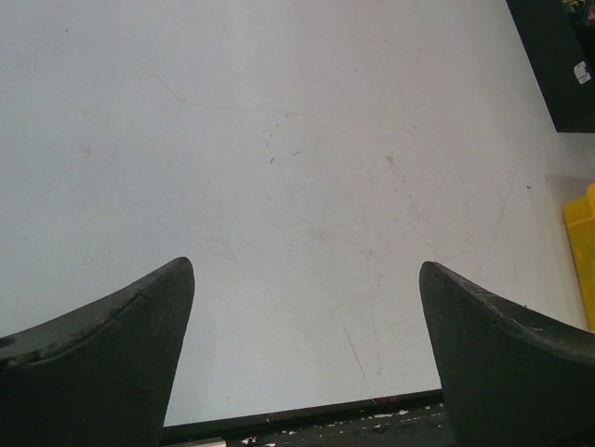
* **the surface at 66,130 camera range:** 36.5 cm
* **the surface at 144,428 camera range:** 10.8 cm
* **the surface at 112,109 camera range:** 38.6 cm
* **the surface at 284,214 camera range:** 41.6 cm
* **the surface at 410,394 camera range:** 40.5 cm
